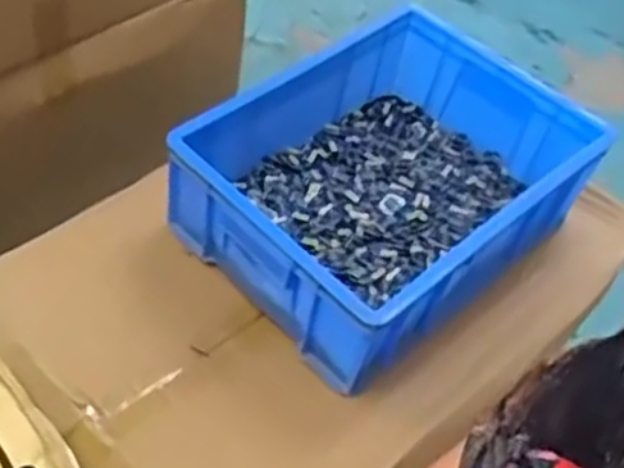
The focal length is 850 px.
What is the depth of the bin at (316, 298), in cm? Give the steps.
Edge pixels: (245, 293), (514, 64)
Physical span ≈ 39.6 cm
Span in the image = √((514 − 245)² + (293 − 64)²) = 353 px
Depth = focal length × physical span / span in the image = 850 × 39.6 / 353 = 95.4 cm
